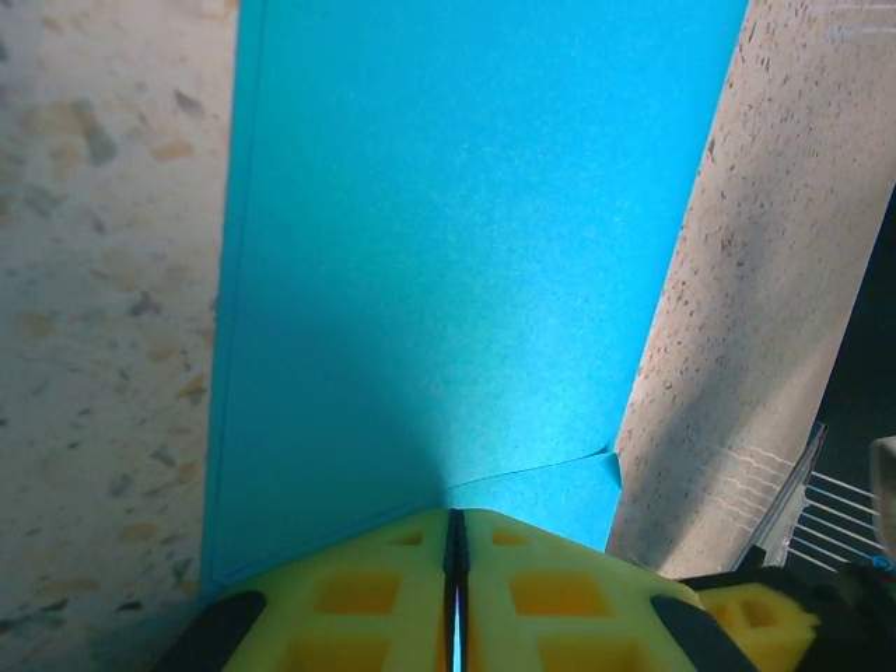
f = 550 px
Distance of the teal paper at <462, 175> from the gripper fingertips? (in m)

0.059 m

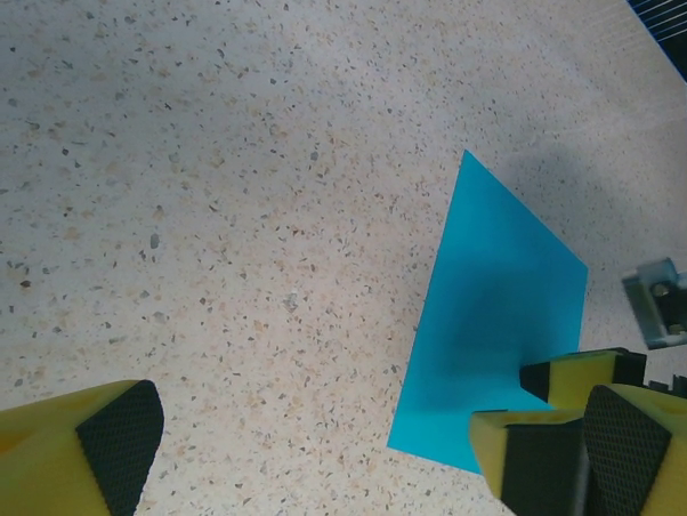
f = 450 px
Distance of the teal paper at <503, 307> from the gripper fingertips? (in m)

0.236 m

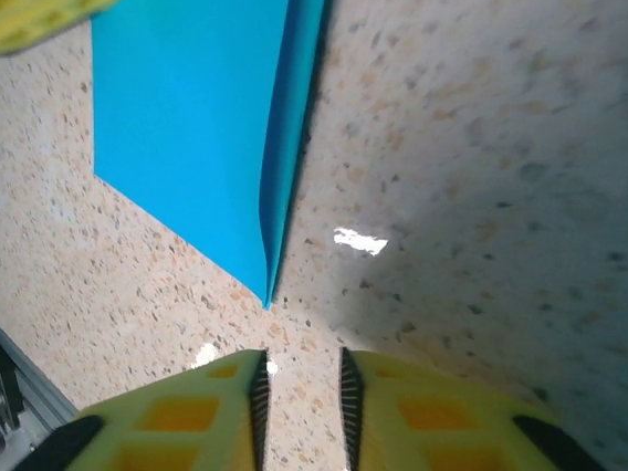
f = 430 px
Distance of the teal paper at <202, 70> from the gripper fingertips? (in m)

0.077 m

